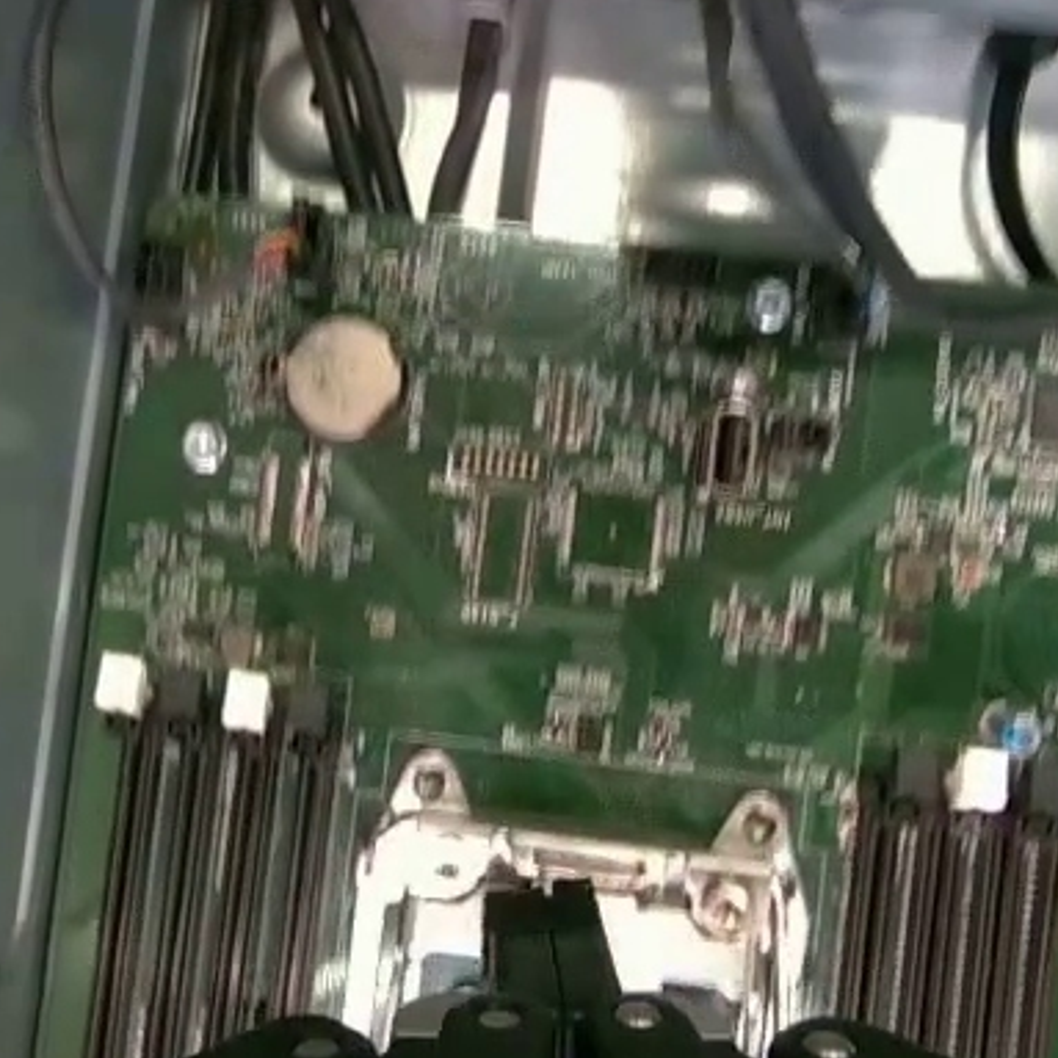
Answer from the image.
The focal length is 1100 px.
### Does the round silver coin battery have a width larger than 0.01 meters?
yes

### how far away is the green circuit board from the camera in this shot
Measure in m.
The green circuit board sits about 0.188 meters away.

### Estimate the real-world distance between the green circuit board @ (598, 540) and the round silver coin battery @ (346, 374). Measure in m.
About 0.051 meters apart.

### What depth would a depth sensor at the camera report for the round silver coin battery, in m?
The camera is 0.185 meters from the round silver coin battery.

